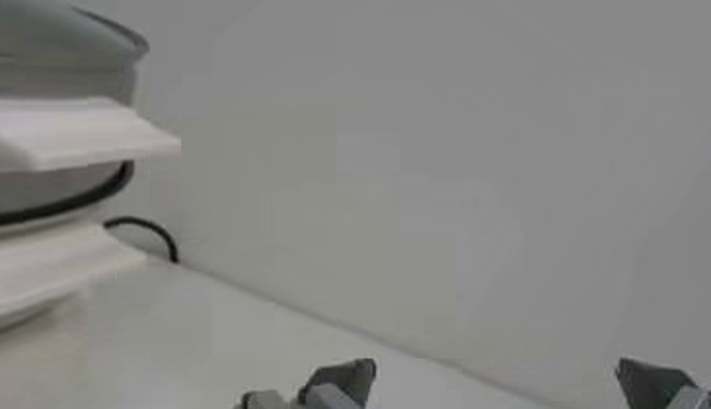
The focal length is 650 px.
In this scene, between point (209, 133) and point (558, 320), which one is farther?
point (209, 133)

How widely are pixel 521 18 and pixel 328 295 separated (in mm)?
292

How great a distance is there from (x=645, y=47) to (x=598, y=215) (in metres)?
0.131

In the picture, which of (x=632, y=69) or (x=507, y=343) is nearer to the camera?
(x=632, y=69)

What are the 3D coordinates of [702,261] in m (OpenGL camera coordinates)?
(0.265, -0.044, -0.457)

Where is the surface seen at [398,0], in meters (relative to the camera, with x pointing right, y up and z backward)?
(0.036, 0.165, -0.531)

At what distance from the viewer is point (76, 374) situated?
0.363 metres

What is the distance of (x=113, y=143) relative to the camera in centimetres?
26.7

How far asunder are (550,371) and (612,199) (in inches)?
6.13

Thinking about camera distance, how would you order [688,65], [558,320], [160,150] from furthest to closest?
1. [558,320]
2. [688,65]
3. [160,150]

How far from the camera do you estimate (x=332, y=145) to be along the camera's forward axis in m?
0.573

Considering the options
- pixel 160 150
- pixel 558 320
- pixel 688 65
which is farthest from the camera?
pixel 558 320

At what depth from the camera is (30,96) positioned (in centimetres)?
26.7

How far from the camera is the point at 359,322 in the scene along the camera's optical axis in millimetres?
587

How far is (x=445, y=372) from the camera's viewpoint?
53.8 centimetres

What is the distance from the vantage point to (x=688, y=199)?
45.4 centimetres

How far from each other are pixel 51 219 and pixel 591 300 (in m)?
0.382

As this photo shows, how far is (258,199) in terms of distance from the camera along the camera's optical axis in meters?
0.612

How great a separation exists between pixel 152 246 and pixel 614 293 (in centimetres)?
43.3

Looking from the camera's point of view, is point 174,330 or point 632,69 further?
point 174,330

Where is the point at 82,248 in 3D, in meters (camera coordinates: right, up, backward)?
(-0.114, -0.019, -0.298)

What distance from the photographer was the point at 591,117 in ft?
1.565

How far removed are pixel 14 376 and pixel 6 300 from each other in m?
0.081
